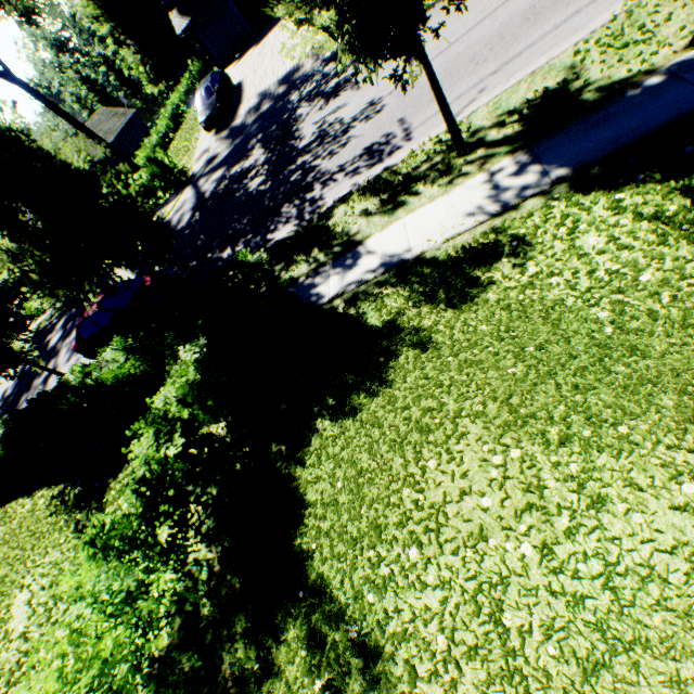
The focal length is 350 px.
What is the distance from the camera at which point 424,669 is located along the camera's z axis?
2783 millimetres

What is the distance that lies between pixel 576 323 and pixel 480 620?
2908 millimetres

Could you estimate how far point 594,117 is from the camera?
16.6 ft

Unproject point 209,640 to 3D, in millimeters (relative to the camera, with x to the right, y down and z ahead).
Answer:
(-1617, 3457, 4090)

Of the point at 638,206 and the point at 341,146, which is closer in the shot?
the point at 638,206

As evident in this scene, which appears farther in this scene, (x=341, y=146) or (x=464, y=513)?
(x=341, y=146)

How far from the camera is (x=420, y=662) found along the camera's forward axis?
9.11 ft

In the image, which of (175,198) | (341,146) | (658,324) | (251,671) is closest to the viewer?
(658,324)

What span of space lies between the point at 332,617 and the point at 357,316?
13.4 ft

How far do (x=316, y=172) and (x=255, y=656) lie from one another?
1068 centimetres

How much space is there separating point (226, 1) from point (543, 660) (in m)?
36.9

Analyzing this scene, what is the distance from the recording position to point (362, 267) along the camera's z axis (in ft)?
21.7

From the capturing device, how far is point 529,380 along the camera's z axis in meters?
3.63

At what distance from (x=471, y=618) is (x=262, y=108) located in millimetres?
21747

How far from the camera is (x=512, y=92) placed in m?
6.46

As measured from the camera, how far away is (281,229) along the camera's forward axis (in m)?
9.83

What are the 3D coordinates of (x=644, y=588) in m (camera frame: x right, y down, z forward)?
(2.01, 1.63, 2.34)

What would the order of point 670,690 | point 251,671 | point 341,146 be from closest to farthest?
point 670,690 → point 251,671 → point 341,146

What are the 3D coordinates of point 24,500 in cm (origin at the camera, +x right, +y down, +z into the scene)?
(-995, 473, 1070)

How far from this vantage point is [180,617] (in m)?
4.53

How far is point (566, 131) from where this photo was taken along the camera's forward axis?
5254 millimetres

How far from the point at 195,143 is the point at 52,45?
8358 cm

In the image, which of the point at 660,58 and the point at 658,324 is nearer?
the point at 658,324
